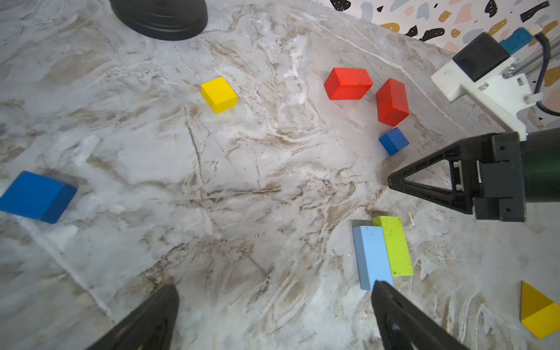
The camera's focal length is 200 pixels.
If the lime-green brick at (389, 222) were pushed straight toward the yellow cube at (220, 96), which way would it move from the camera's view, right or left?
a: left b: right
a

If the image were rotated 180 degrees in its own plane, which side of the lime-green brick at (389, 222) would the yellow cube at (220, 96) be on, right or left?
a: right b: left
a

